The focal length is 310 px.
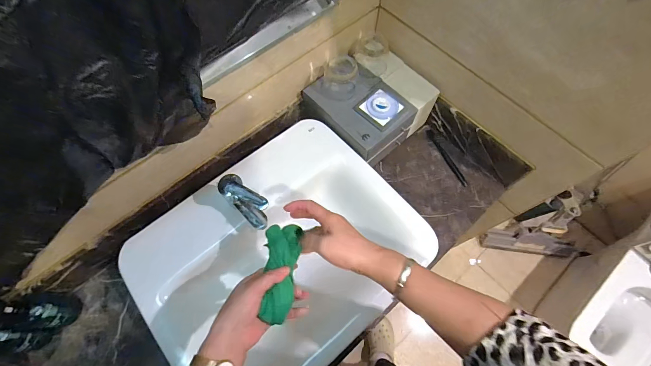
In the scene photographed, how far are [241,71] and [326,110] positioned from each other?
0.755 feet

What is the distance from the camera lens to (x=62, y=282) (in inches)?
25.10

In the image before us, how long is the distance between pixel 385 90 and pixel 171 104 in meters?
0.493

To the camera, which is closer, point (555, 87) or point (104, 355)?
point (555, 87)

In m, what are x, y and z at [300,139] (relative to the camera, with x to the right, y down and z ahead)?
(-0.061, -0.106, 0.745)

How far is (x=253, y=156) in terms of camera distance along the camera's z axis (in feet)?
2.352

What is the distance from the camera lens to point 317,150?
739 mm

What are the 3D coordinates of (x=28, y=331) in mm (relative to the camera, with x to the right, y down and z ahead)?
(-577, 289, 600)

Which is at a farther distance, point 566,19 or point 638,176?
point 638,176

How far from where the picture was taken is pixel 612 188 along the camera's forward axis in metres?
1.240

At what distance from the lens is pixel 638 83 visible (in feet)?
1.573

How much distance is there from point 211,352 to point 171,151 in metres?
0.404

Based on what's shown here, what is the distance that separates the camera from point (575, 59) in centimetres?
52.5

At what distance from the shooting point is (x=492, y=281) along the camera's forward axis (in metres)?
1.323

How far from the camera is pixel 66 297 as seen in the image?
25.56 inches

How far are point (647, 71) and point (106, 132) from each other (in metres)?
0.784

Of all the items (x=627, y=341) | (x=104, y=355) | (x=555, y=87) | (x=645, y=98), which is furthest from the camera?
(x=627, y=341)

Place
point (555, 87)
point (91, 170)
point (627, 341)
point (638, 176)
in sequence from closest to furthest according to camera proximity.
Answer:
point (91, 170), point (555, 87), point (627, 341), point (638, 176)

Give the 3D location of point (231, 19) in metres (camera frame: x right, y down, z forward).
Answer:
(-0.149, -0.259, 0.487)

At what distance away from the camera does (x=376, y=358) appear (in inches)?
44.42

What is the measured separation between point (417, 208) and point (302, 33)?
0.477m

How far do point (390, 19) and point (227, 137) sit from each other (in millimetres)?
484

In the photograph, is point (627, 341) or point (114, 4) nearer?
point (114, 4)
